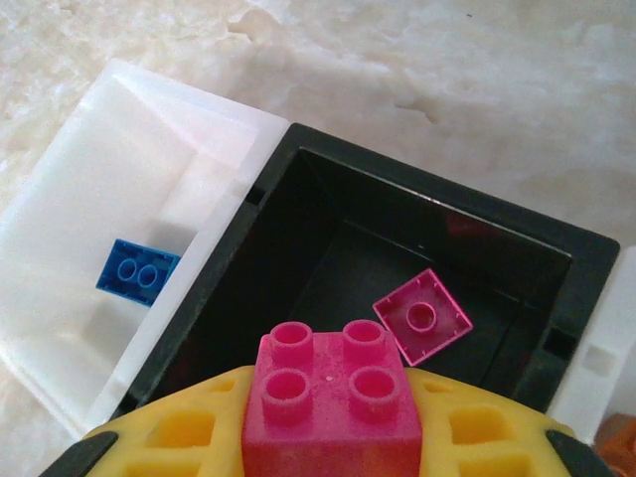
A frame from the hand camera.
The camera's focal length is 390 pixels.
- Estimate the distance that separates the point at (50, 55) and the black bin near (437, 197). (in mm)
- 407 millimeters.
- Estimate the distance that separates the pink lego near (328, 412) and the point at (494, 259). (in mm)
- 102 millimeters.
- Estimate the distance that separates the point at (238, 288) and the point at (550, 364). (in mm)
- 110 millimeters.
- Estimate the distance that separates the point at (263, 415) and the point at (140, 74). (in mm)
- 189 millimeters.
